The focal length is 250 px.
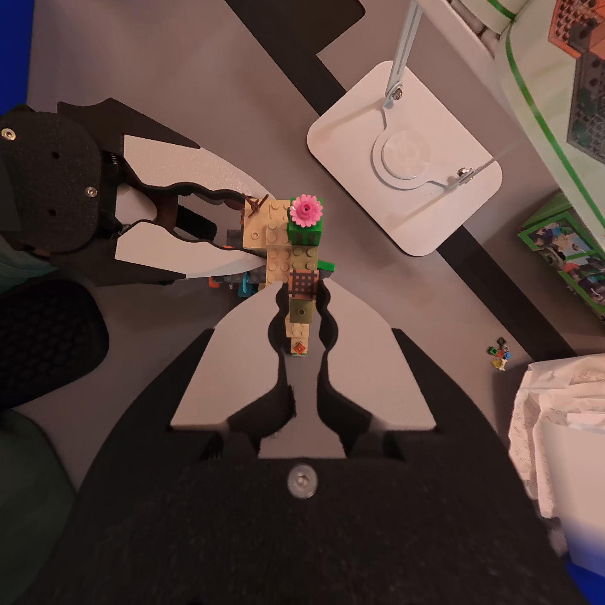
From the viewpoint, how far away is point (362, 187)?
32.9cm

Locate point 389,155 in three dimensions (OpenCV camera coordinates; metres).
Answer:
(0.110, -0.187, 0.322)

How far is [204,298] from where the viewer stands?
0.33m

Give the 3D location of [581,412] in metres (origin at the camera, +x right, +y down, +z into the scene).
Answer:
(0.316, 0.124, 0.287)

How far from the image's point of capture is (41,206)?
0.14 metres

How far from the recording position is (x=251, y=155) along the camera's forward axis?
1.097 ft

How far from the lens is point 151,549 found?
41 mm

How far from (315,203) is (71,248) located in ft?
0.46

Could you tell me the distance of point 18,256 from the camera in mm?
204

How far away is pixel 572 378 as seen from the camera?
0.30 meters

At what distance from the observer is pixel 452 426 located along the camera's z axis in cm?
6.3

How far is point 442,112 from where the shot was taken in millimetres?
329

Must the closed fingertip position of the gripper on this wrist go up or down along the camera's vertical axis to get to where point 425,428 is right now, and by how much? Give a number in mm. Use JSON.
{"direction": "down", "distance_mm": 40}

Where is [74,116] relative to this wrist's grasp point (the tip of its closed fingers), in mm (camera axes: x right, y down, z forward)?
(-124, -92, -7)

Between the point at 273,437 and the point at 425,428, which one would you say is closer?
the point at 425,428

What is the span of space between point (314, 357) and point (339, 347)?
249 millimetres

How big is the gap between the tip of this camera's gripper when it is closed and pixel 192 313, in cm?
23.6

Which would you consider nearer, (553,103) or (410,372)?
(410,372)

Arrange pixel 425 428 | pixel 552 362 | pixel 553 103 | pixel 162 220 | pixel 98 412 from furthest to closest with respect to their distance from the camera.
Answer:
pixel 98 412 > pixel 552 362 > pixel 162 220 > pixel 553 103 > pixel 425 428

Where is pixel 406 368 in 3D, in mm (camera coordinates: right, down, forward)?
(32, 20, 79)

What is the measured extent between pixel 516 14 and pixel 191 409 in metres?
0.27

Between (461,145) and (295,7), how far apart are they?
0.29 m

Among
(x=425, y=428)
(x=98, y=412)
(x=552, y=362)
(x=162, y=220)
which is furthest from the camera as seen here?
(x=98, y=412)

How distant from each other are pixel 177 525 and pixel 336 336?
0.06 meters

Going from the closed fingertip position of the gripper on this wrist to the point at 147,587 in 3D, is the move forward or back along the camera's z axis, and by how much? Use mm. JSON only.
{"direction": "back", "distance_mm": 106}

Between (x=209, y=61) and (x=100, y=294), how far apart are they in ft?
1.11

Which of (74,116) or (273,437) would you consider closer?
(74,116)
